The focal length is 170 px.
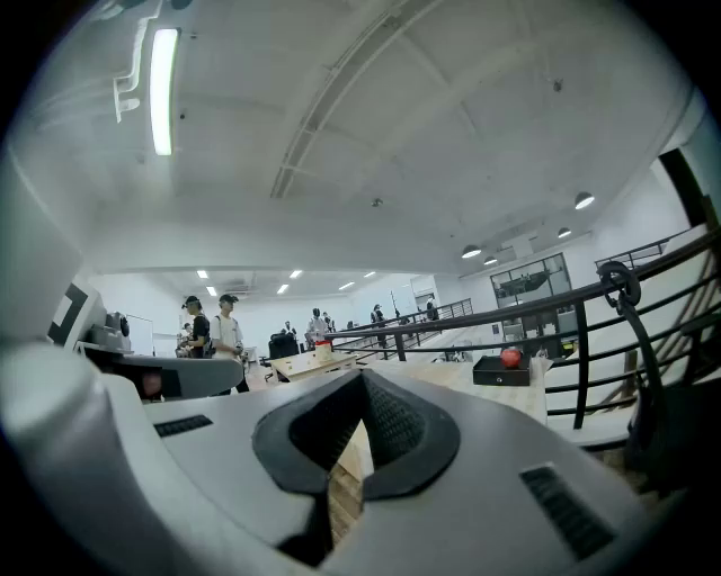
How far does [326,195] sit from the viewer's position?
9.876ft

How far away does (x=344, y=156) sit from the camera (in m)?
2.344

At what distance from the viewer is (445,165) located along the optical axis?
2658mm

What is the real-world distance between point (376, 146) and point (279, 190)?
171.9 cm

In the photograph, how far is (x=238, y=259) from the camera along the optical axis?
208.9 cm

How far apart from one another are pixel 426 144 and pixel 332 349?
12.160ft

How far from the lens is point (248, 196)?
7.567 feet

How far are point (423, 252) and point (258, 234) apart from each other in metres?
4.114

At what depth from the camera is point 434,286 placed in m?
5.255

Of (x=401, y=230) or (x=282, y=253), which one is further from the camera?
(x=401, y=230)

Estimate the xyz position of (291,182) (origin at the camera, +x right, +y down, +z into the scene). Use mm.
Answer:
(-1139, -1643, 2346)

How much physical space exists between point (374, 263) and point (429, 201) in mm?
1968

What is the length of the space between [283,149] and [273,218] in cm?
110.6

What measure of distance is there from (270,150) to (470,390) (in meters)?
3.055

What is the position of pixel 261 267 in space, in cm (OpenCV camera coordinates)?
(-150.7, -28.0, 231.7)

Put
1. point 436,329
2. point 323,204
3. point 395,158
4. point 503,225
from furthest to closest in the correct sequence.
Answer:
point 503,225, point 323,204, point 395,158, point 436,329

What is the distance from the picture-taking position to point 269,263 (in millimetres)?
2375

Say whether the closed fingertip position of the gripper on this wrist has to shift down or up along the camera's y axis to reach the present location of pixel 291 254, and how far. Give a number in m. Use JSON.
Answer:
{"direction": "up", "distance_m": 0.558}

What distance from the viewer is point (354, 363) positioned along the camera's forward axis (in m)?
1.886

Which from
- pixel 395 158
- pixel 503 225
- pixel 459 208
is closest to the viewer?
pixel 395 158

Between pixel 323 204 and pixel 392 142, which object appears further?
pixel 323 204

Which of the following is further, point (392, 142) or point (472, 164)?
point (472, 164)

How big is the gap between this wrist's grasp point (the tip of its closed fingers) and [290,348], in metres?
3.881

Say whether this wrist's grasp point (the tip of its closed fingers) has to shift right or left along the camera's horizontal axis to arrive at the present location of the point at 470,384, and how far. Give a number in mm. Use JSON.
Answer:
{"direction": "right", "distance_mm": 504}

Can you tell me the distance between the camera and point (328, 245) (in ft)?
10.041

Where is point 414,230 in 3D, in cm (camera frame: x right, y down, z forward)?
(143.3, -156.9, 453.4)

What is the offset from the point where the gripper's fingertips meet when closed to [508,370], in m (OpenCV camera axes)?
(0.595, 0.290, 0.412)
